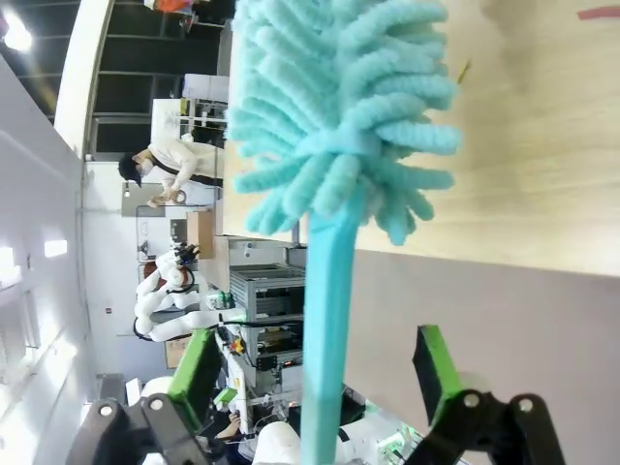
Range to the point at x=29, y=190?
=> ~288 centimeters
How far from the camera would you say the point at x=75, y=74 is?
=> ~416 centimeters
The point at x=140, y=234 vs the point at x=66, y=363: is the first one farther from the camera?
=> Yes
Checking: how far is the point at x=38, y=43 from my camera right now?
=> ~354 centimeters
